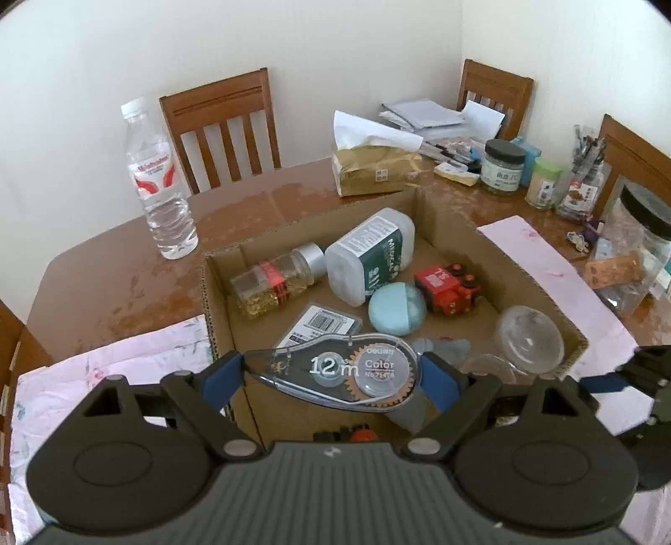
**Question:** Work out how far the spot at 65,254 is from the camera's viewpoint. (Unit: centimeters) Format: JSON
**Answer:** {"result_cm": 44.4}

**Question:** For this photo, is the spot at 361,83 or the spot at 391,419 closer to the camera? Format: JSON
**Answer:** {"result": "spot at 391,419"}

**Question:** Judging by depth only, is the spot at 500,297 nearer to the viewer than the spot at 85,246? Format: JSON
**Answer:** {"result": true}

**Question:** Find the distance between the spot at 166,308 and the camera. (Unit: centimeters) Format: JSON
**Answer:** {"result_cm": 33.4}

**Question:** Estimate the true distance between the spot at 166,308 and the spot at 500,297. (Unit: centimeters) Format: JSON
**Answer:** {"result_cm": 36.3}

